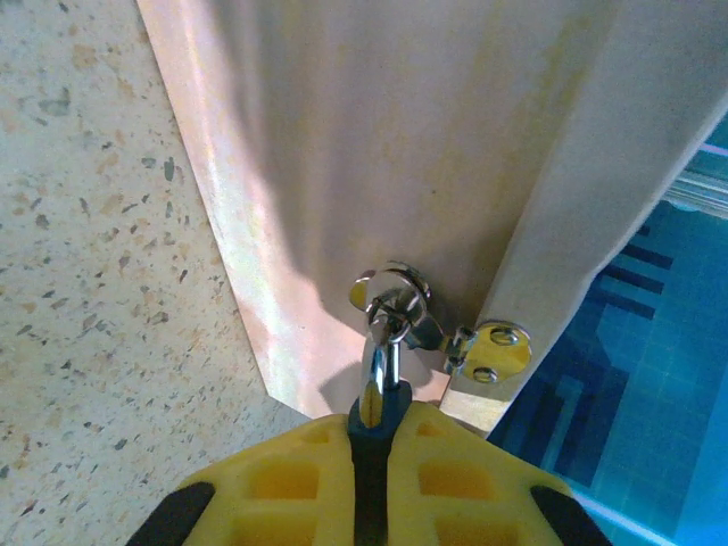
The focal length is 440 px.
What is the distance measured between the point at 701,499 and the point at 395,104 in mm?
761

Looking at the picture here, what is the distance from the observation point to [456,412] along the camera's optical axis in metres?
0.110

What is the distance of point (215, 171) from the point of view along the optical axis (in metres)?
0.097

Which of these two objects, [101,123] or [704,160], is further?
[704,160]

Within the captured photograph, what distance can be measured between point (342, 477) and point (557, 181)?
5.2cm

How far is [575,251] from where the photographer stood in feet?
0.218

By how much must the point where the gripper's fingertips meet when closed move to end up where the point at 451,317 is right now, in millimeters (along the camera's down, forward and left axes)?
(-25, 2, -17)

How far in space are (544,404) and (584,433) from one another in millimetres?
66

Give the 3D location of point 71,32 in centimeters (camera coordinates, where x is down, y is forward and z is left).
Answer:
(-3.7, 6.7, 4.5)

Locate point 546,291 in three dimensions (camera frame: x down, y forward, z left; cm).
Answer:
(0.3, 7.4, -3.1)

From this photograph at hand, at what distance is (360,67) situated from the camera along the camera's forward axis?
6.6 cm

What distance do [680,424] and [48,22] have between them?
0.782 m

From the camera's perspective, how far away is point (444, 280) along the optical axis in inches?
3.46

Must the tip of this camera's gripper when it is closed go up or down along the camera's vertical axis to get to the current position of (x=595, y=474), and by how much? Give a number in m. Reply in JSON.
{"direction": "down", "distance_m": 0.251}

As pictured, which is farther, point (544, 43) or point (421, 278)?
point (421, 278)

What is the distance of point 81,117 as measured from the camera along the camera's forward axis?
0.073 m

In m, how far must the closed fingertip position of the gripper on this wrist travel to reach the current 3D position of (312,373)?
0.070

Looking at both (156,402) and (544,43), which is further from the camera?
(156,402)

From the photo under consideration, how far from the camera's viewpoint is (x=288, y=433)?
0.078 meters

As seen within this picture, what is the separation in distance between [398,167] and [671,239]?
30.82 inches

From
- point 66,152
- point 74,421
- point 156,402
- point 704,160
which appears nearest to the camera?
point 66,152

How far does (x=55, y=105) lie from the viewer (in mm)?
69

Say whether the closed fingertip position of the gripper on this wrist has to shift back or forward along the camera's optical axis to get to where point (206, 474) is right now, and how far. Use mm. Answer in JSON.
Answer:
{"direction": "back", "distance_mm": 28}

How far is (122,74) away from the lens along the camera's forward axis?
0.077m

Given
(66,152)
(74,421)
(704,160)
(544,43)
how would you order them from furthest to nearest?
1. (704,160)
2. (74,421)
3. (66,152)
4. (544,43)

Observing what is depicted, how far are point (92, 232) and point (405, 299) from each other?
0.062 meters

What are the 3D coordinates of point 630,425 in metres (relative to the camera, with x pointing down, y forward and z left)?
(0.220, 0.628, -0.382)
